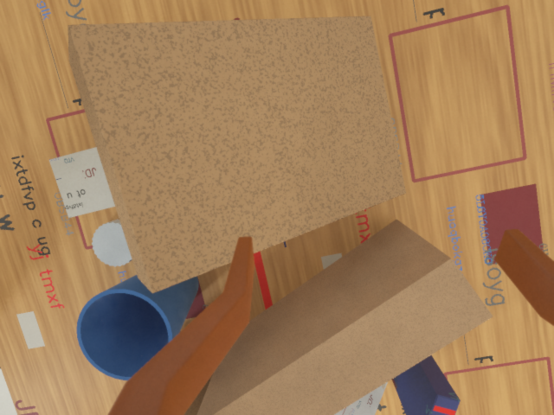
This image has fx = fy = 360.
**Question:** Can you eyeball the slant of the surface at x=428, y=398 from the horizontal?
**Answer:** about 90°

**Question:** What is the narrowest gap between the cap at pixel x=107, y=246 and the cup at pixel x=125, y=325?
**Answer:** about 19 mm

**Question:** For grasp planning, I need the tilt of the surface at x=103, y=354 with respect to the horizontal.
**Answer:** about 84°

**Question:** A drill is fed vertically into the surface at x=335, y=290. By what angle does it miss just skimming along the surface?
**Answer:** about 0°

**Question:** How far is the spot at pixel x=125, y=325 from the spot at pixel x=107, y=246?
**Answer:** about 80 mm

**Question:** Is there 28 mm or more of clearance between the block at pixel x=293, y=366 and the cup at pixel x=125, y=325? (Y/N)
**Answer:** Y

